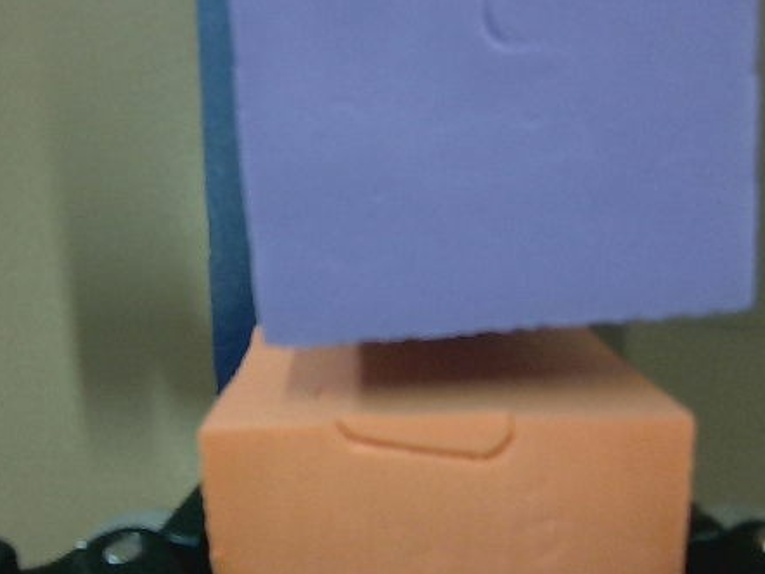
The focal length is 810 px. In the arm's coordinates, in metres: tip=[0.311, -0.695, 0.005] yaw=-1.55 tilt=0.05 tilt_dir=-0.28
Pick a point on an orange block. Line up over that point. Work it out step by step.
Orange block: pixel (462, 505)
Spot straight below the gripper: (421, 452)
Gap right in the picture ≈ 0.001 m
Gap up in the picture ≈ 0.016 m (as if seen from straight overhead; perspective puts the point's pixel below the landing spot)
Picture right, in the arm's axes = (cos(yaw), sin(yaw)) = (cos(-1.55), sin(-1.55)) = (0.021, -1.000)
Picture up, in the arm's axes = (-sin(yaw), cos(yaw)) = (1.000, 0.021)
Move = gap right · picture right + gap up · picture up = 0.001 · (0.021, -1.000) + 0.016 · (1.000, 0.021) = (0.016, -0.001) m
New position = tip + move = (0.311, -0.695) + (0.016, -0.001) = (0.327, -0.696) m
Length of the move = √(0.016² + (-0.001)²) = 0.016 m
Lined up to begin with (within 0.02 m)? 0.016 < 0.02, so yes
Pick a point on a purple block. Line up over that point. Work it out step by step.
Purple block: pixel (497, 38)
Spot straight below the gripper: (421, 452)
Gap right in the picture ≈ 0.005 m
Gap up in the picture ≈ 0.073 m
Picture right, in the arm's axes = (cos(yaw), sin(yaw)) = (cos(-1.55), sin(-1.55)) = (0.021, -1.000)
Picture up, in the arm's axes = (-sin(yaw), cos(yaw)) = (1.000, 0.021)
Move = gap right · picture right + gap up · picture up = 0.005 · (0.021, -1.000) + 0.073 · (1.000, 0.021) = (0.073, -0.003) m
New position = tip + move = (0.311, -0.695) + (0.073, -0.003) = (0.384, -0.698) m
Length of the move = √(0.073² + (-0.003)²) = 0.073 m
Lined up to begin with (within 0.02 m)? 0.073 ≥ 0.02, so no
